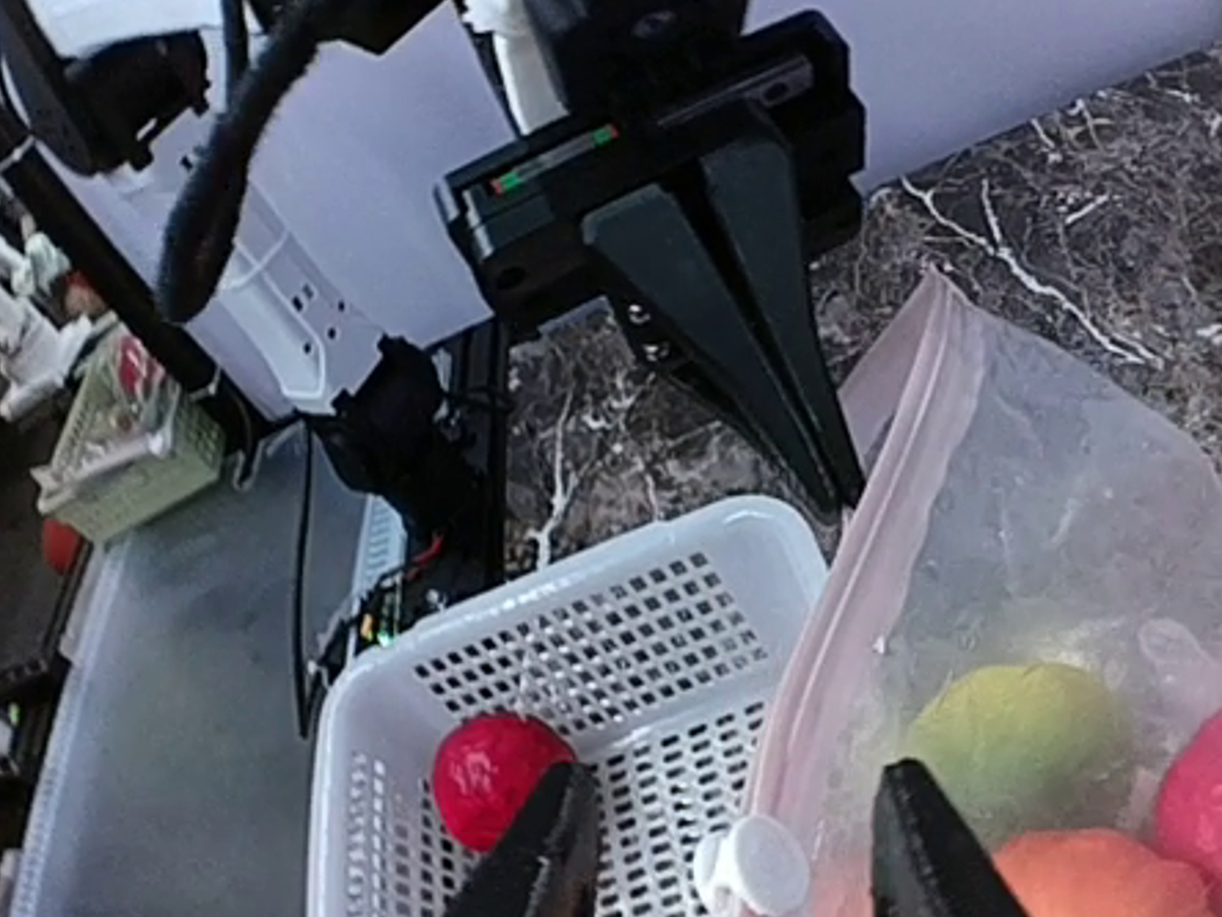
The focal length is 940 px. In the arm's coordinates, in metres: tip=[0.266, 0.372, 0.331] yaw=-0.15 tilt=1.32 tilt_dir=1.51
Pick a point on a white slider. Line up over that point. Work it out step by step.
White slider: at (755, 868)
Spot straight below the gripper: below the image
Error right in the image ≈ -0.012 m
Error up in the image ≈ 0.003 m
Image right, in the arm's axes = (cos(yaw), sin(yaw)) = (cos(-0.15), sin(-0.15)) = (0.989, -0.149)
Image up, in the arm's axes = (-sin(yaw), cos(yaw)) = (0.149, 0.989)
Move = error right · image right + error up · image up = -0.012 · (0.989, -0.149) + 0.003 · (0.149, 0.989) = (-0.011, 0.005) m
Goal = tip + move = (0.266, 0.372) + (-0.011, 0.005) = (0.255, 0.377) m
Distance to move = √((-0.011)² + 0.005²) = 0.012 m
Lined up already (within 0.02 m)? 0.012 < 0.02, so yes
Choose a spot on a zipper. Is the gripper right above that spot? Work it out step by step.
Zipper: at (857, 571)
Spot straight below the gripper: below the image
Error right in the image ≈ 0.005 m
Error up in the image ≈ 0.058 m
Image right, in the arm's axes = (cos(yaw), sin(yaw)) = (cos(-0.15), sin(-0.15)) = (0.989, -0.149)
Image up, in the arm's axes = (-sin(yaw), cos(yaw)) = (0.149, 0.989)
Move = error right · image right + error up · image up = 0.005 · (0.989, -0.149) + 0.058 · (0.149, 0.989) = (0.014, 0.057) m
Goal = tip + move = (0.266, 0.372) + (0.014, 0.057) = (0.280, 0.429) m
Distance to move = √(0.014² + 0.057²) = 0.059 m
Lined up (within 0.02 m)? 0.059 ≥ 0.02, so no
